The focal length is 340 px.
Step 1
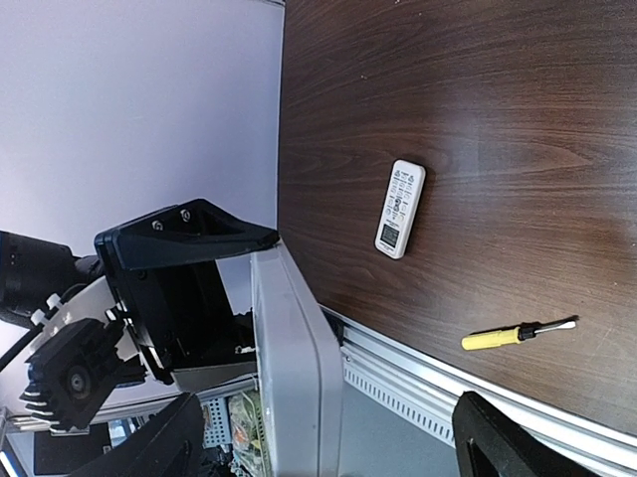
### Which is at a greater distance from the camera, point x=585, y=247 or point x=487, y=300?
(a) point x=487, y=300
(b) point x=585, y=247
a

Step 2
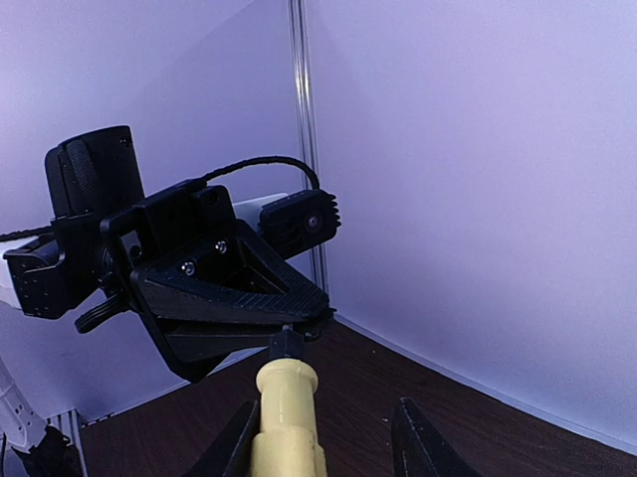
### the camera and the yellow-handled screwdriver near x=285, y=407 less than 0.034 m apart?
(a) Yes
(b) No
b

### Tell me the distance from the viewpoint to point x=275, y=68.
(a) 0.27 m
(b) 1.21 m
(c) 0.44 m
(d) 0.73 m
d

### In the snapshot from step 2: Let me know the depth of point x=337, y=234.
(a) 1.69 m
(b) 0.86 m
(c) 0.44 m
b

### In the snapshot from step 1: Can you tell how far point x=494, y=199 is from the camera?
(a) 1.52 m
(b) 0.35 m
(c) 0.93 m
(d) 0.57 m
b

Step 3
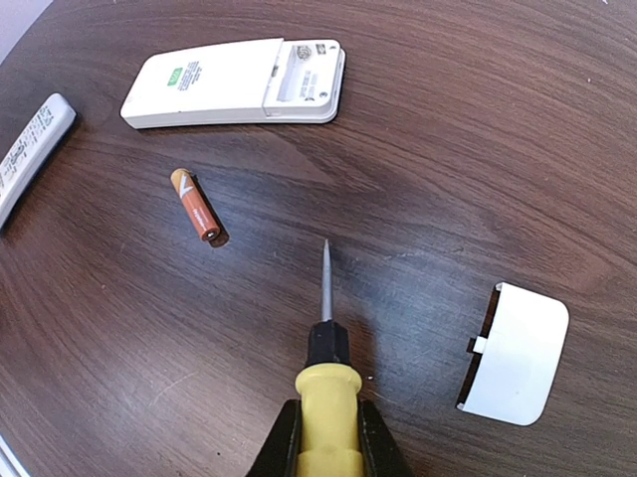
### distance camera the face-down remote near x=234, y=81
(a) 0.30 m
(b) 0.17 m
b

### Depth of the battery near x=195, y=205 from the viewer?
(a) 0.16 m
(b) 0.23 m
a

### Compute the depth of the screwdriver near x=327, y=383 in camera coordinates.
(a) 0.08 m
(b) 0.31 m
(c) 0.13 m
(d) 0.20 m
a

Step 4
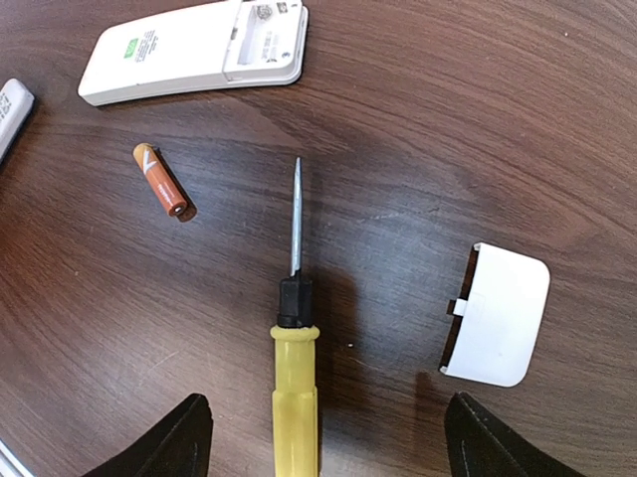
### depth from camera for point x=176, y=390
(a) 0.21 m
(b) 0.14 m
b

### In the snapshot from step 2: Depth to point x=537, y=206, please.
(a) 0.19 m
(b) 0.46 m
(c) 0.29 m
b

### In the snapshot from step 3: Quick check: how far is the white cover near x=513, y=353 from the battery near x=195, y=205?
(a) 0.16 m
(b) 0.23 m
a

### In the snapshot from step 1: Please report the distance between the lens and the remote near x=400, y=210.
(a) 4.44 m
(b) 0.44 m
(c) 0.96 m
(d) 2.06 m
b

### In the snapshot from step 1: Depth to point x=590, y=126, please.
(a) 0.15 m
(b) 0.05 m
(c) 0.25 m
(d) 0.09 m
c

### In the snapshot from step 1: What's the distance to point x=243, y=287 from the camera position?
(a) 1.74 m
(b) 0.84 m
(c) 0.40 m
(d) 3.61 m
b

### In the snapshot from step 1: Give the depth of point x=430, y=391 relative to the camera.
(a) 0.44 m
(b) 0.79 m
a

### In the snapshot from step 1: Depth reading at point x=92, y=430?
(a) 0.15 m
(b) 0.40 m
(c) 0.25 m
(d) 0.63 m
d

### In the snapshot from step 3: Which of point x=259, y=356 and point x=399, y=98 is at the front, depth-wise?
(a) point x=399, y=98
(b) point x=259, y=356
b

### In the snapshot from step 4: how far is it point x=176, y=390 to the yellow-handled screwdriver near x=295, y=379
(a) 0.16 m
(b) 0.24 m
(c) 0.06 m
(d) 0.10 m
c

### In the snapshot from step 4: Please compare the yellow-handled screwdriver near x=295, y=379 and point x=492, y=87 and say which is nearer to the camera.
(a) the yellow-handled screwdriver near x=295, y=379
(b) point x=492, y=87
a

